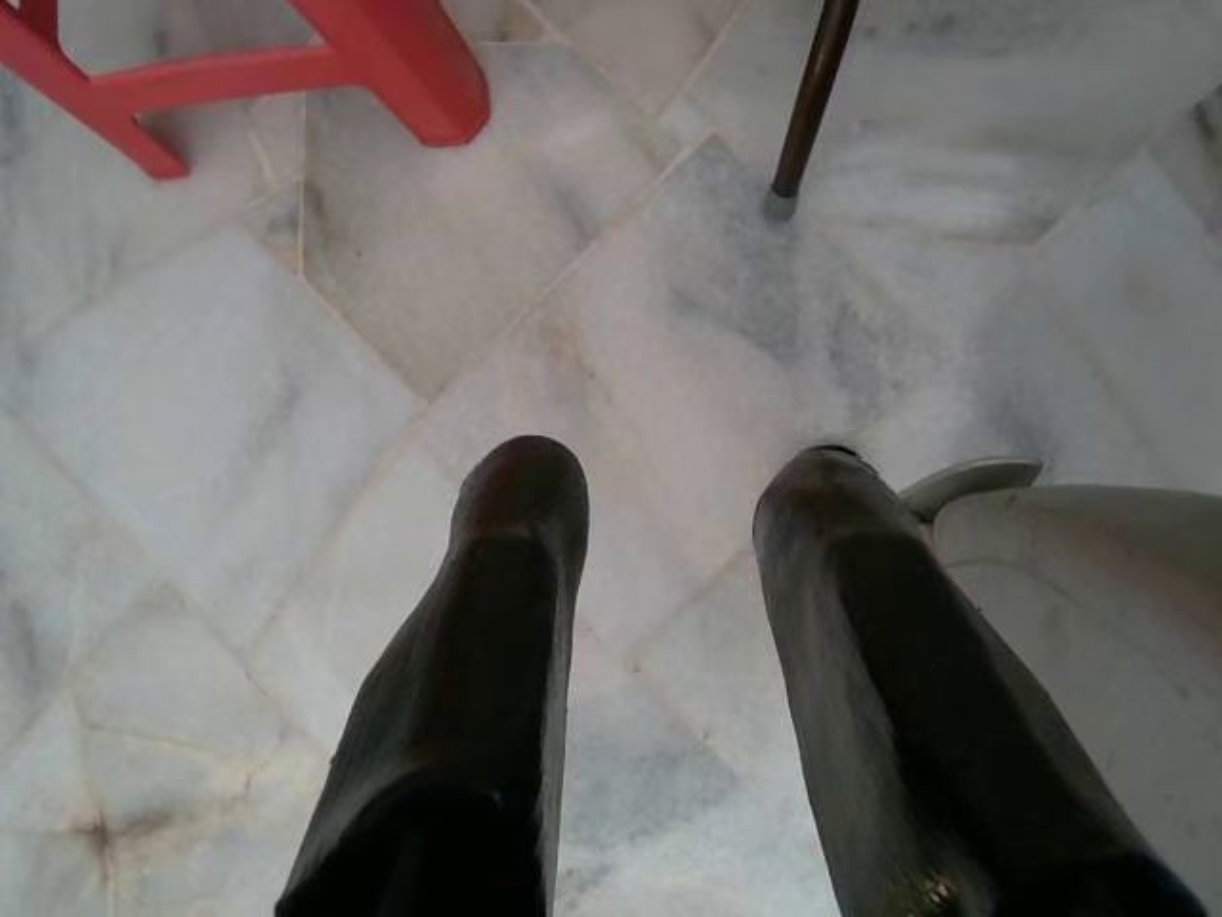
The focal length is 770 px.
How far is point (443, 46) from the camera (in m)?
0.58
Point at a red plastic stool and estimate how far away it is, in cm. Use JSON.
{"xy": [401, 48], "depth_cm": 54.3}
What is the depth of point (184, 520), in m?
0.70
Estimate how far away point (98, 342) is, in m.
0.71
